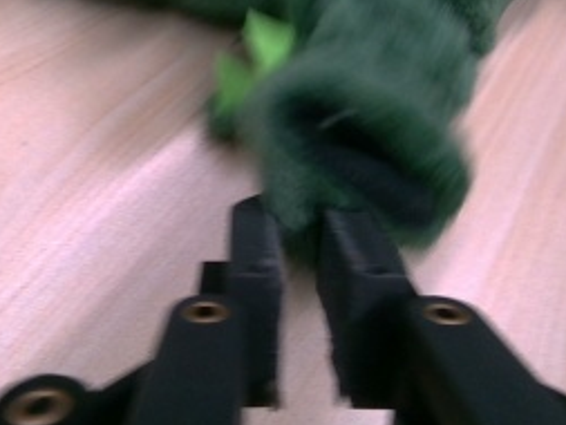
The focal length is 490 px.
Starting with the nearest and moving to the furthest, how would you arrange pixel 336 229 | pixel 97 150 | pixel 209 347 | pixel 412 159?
1. pixel 209 347
2. pixel 336 229
3. pixel 412 159
4. pixel 97 150

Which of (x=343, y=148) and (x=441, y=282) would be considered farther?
(x=441, y=282)

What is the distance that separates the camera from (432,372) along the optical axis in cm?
6.4

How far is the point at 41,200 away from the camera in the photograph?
0.432 ft

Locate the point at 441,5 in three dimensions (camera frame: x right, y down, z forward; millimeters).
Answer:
(53, -70, 165)

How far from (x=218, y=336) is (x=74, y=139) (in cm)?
10.0

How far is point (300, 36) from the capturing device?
164 mm

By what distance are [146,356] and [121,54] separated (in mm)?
99

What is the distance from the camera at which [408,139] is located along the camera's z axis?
113 millimetres

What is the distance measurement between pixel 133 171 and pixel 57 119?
0.095 ft

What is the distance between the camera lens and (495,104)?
0.190m

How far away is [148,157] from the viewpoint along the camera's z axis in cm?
14.5

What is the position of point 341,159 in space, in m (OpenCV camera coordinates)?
(0.013, -0.012, 0.113)

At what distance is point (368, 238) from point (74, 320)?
79 mm

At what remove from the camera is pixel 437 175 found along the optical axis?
0.117 m

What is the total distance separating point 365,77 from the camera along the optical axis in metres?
0.115

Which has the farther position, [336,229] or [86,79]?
[86,79]

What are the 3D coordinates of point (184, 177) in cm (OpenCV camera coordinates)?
(-3.0, -1.0, 14.5)

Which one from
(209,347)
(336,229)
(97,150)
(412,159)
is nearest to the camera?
(209,347)

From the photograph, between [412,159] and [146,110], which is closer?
[412,159]

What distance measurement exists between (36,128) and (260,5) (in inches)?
3.25

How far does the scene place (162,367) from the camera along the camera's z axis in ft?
0.197

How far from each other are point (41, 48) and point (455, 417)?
15.7 cm
